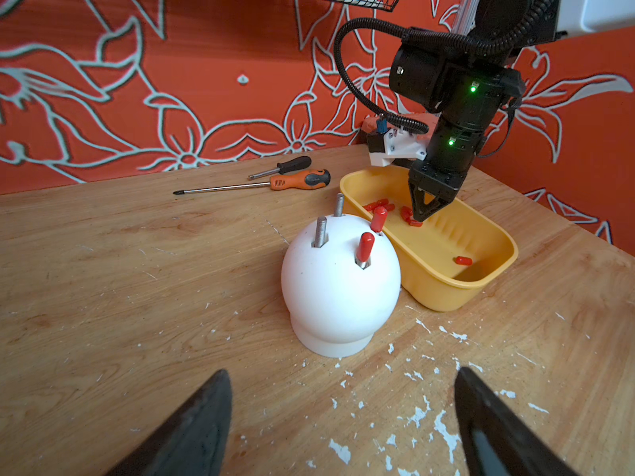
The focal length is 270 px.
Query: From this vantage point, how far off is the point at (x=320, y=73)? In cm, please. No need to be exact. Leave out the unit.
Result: 58
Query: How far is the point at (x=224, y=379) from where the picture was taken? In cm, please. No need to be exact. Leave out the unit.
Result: 10
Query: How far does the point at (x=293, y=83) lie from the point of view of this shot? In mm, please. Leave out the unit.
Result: 556
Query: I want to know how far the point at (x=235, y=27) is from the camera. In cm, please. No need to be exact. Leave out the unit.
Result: 46
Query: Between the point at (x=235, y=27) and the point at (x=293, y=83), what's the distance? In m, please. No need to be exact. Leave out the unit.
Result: 0.14
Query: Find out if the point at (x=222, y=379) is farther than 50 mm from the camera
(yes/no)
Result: Yes.
